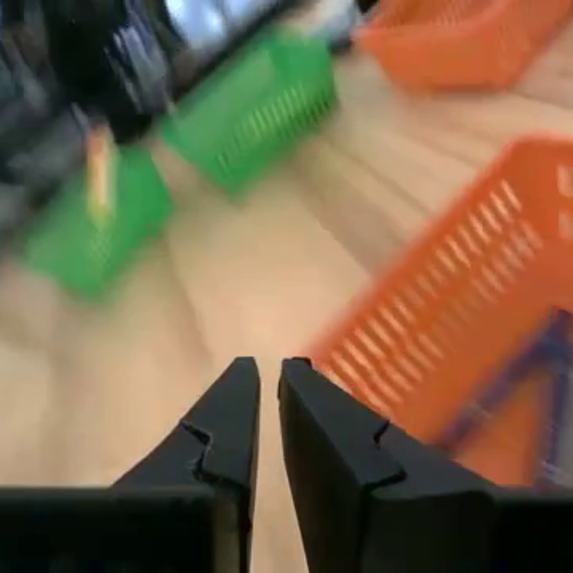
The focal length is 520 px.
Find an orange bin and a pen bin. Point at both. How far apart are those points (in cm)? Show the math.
Orange bin: pixel (444, 42), depth ≈ 32.5 cm
Pen bin: pixel (239, 121), depth ≈ 41.9 cm
Offset across the image ≈ 12.9 cm
Depth offset = 41.9 - 32.5 = 9.4 cm
Straight-line distance = sqrt(offset across the image^2 + depth offset^2) = sqrt(12.9^2 + 9.4^2) = 16.0 cm
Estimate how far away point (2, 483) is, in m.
0.396
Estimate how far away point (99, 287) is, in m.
0.477
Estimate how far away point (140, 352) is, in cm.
39.5
